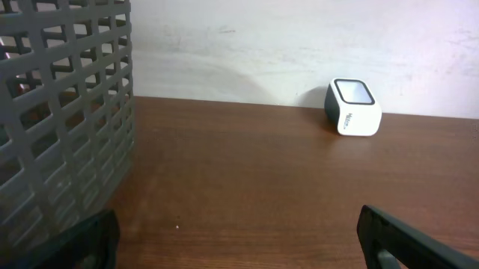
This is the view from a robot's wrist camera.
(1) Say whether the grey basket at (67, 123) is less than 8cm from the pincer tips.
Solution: Nope
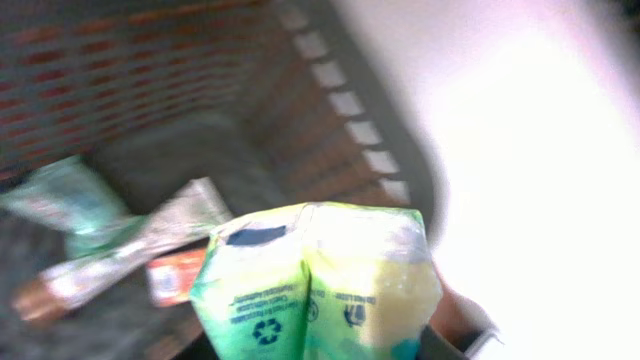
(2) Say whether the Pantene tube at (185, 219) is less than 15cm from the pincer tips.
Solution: Nope
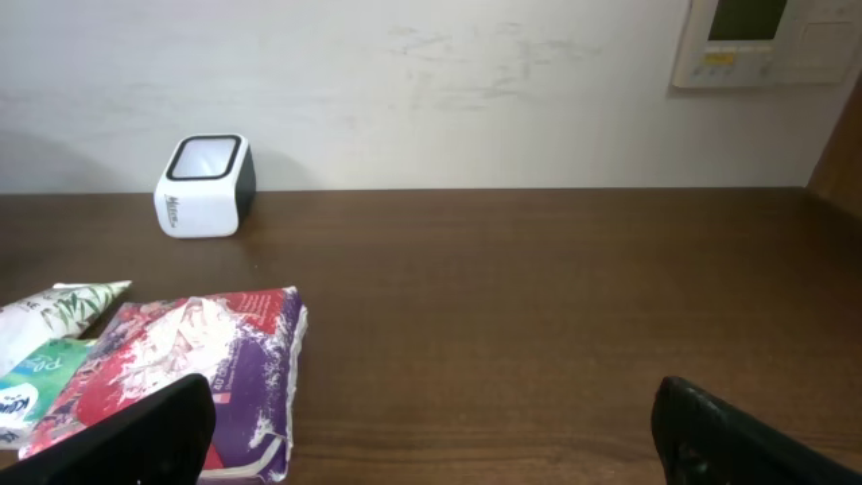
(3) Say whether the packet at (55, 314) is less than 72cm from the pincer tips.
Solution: Yep
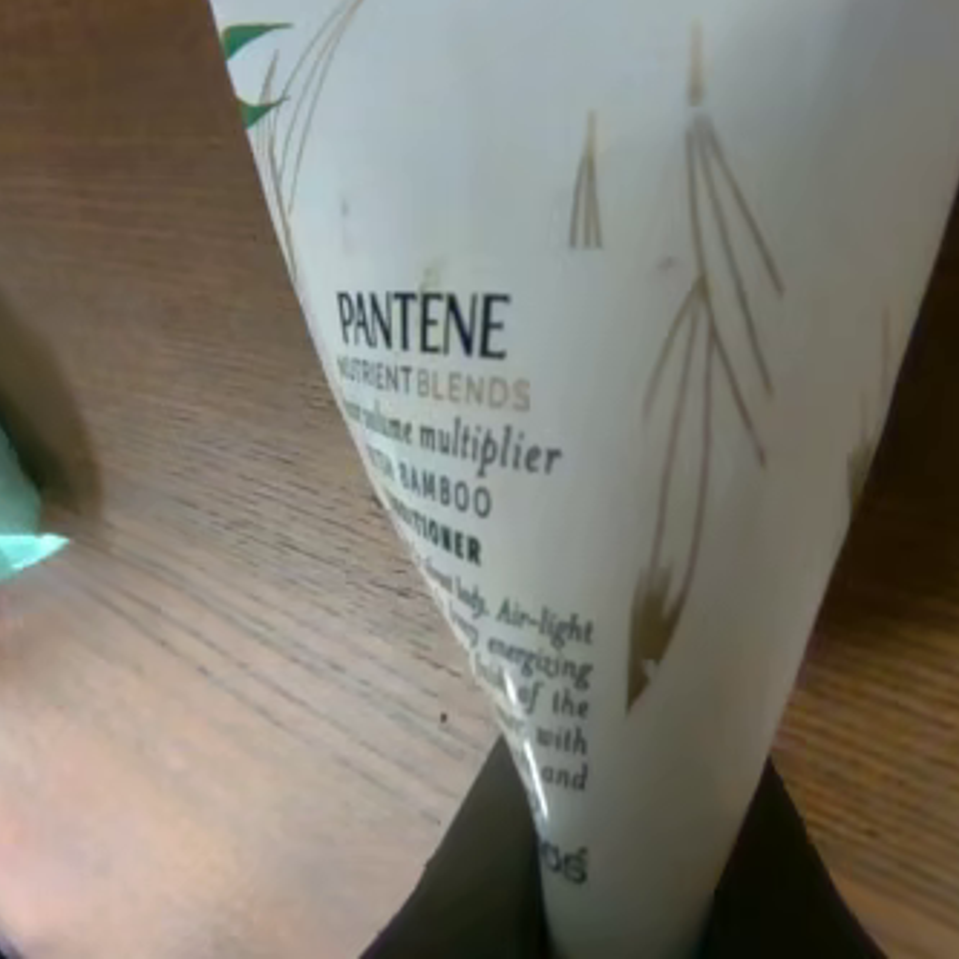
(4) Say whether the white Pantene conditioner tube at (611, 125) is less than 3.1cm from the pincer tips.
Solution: Nope
